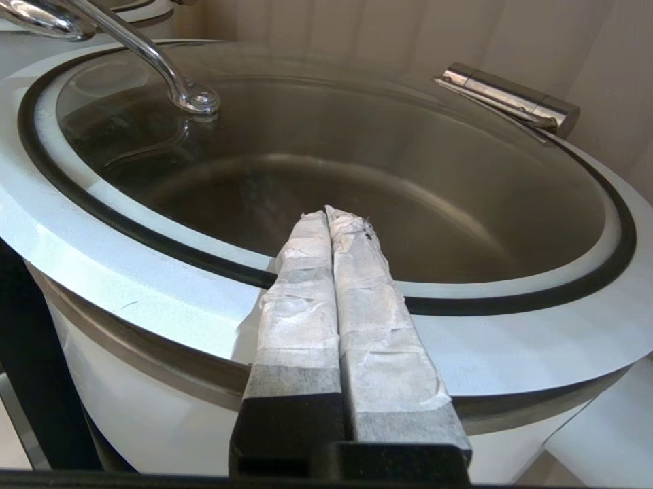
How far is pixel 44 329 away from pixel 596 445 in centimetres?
29.9

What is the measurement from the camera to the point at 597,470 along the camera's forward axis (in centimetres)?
17.2

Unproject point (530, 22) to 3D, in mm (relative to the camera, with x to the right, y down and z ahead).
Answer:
(165, -181, 368)

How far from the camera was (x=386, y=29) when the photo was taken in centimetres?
45.6

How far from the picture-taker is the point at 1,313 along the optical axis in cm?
26.5

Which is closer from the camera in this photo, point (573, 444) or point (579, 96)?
point (573, 444)

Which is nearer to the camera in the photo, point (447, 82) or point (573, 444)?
point (573, 444)

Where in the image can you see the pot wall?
(128,408)

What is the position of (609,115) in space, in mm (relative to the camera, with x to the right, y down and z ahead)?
(219, -101, 355)

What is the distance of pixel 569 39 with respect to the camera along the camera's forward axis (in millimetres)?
355

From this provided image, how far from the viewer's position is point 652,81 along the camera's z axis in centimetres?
33.1

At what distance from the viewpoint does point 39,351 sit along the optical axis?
0.252m

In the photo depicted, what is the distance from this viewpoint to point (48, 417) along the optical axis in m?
0.221

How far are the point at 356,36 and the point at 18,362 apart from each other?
0.437m

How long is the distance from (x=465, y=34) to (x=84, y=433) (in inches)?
16.81

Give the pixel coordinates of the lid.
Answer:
(94, 265)

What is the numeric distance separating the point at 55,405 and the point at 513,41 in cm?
43.1

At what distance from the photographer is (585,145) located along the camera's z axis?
0.374m
